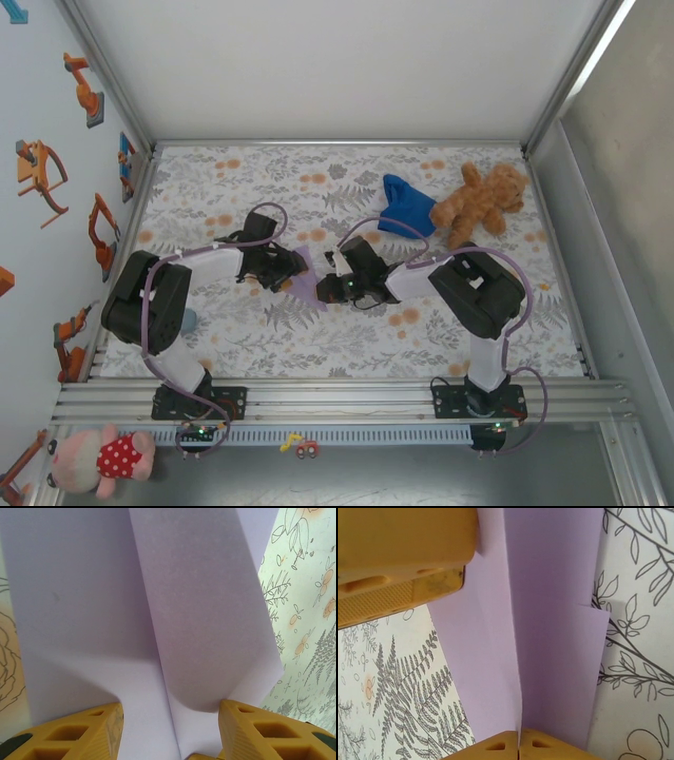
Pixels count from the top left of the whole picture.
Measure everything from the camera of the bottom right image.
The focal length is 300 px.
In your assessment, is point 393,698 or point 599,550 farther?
point 393,698

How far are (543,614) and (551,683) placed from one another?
0.020 meters

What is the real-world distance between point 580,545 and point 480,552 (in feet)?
0.123

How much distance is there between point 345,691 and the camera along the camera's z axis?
235 millimetres

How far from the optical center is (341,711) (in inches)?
9.65

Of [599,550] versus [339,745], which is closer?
[599,550]

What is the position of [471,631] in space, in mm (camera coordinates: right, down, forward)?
(-13, -1, 115)

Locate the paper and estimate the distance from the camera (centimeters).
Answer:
(554, 571), 8.4 centimeters

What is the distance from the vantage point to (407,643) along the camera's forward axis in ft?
0.522

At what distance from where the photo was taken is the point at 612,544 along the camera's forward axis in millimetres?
77

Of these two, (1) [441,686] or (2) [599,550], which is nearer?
(2) [599,550]

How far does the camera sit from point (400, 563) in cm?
5.9

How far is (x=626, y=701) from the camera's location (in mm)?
74

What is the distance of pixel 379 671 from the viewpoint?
0.188 m

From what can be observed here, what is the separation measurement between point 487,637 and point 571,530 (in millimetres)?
47

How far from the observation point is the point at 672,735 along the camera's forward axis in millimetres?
66

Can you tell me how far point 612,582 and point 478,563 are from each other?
0.048 m

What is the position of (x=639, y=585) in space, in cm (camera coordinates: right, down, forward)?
(3.3, -1.2, 7.2)
